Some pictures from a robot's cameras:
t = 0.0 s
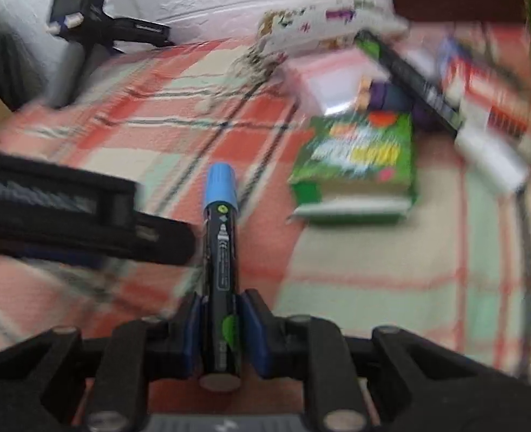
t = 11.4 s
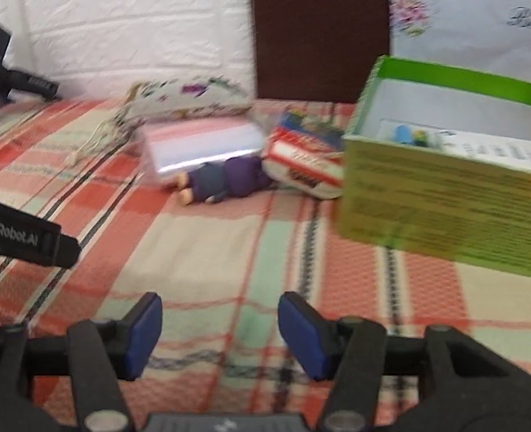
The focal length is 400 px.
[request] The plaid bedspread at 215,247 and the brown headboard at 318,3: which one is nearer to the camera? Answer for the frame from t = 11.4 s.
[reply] plaid bedspread
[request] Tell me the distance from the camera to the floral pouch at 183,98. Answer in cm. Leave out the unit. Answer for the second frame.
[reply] 34.2
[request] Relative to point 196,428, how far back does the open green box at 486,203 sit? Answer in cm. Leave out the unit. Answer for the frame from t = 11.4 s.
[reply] 14.2
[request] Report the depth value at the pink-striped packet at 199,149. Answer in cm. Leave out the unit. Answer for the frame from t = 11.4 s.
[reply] 29.7
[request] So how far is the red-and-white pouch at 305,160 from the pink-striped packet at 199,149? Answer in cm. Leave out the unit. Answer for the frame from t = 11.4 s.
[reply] 8.4
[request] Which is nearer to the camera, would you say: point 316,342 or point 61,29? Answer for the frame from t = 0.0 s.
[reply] point 316,342
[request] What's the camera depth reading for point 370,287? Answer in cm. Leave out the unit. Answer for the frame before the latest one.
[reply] 16.0
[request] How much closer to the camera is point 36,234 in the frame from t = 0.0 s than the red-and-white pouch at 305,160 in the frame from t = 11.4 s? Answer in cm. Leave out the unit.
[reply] 17.8
